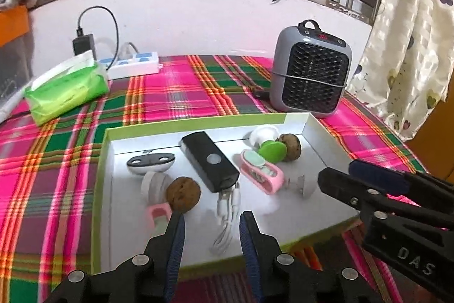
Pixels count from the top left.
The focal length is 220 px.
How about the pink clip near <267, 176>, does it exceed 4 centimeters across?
nope
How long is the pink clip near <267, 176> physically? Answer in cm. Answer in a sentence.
End to end, the pink clip near <267, 176> spans about 4.8 centimeters.
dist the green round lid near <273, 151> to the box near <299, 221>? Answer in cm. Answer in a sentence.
The real-world distance between the green round lid near <273, 151> and the box near <299, 221> is approximately 7.2 centimeters.
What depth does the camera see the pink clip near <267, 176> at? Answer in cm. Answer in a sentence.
From the look of it, the pink clip near <267, 176> is 18.8 centimeters from the camera.
